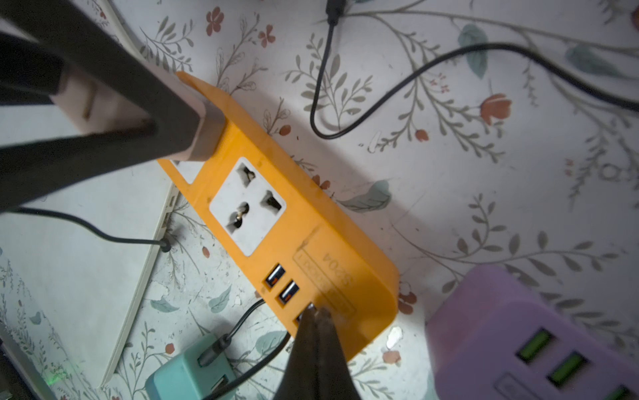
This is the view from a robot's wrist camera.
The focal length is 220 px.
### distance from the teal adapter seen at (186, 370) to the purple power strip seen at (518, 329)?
About 6.6 in

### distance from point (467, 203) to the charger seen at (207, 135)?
About 4.8 in

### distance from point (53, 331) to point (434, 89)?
About 16.0 in

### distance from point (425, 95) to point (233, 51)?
About 4.8 in

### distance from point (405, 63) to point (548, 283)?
About 4.4 in

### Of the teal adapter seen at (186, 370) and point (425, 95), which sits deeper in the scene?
The teal adapter seen at (186, 370)

